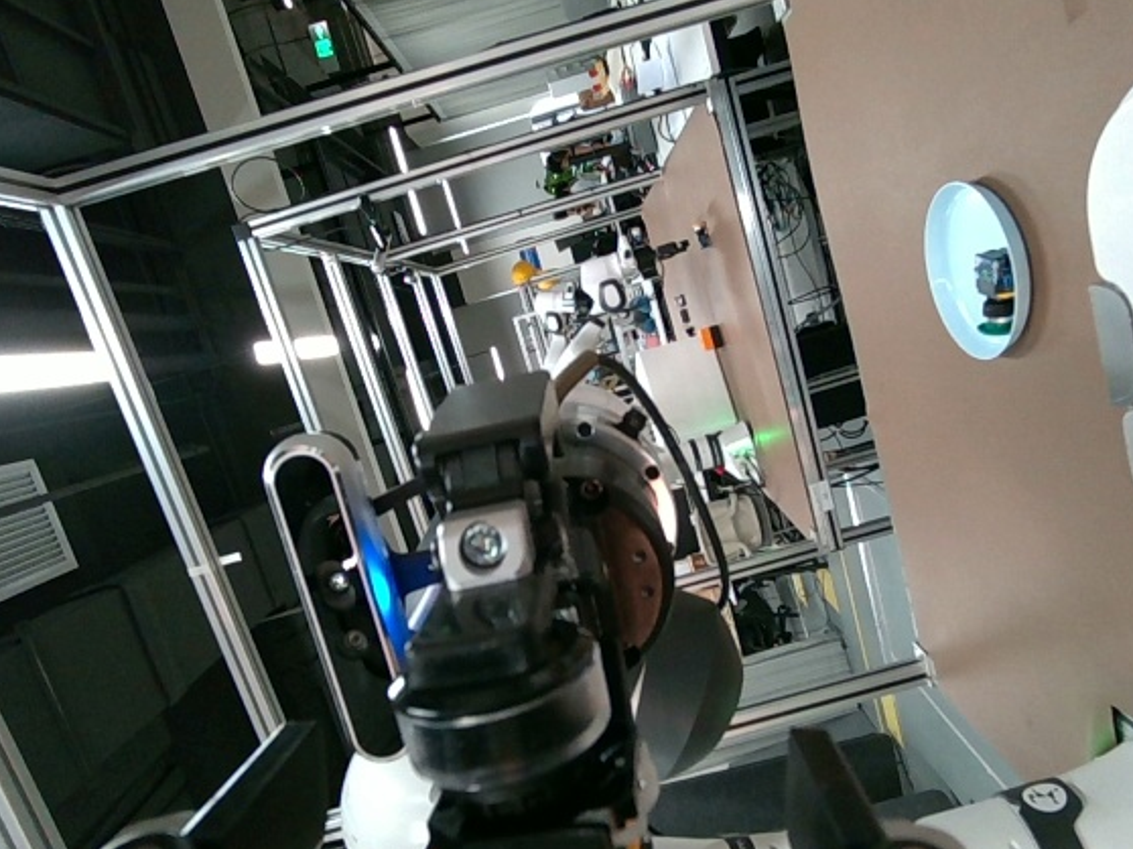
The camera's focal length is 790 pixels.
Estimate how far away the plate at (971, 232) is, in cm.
78.5
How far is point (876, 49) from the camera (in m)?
0.918
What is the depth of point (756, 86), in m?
1.882
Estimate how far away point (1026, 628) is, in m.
0.945
